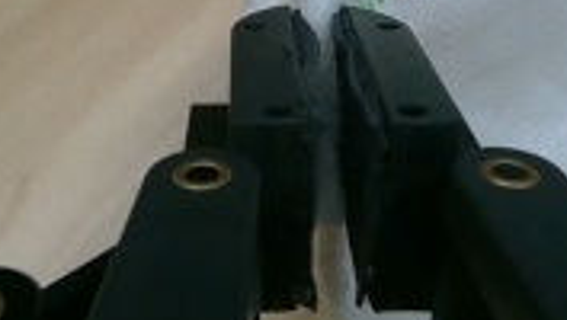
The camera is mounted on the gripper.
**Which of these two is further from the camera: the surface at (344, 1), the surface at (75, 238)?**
The surface at (75, 238)

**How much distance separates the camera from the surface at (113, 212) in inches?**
6.8 inches

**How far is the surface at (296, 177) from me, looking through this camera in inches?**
3.3 inches

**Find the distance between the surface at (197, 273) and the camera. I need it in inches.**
2.5 inches

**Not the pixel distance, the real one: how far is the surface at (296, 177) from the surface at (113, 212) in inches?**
3.9 inches

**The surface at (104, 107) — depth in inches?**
7.3 inches

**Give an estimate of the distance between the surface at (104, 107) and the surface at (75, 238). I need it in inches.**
1.4 inches

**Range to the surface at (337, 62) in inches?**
4.1 inches

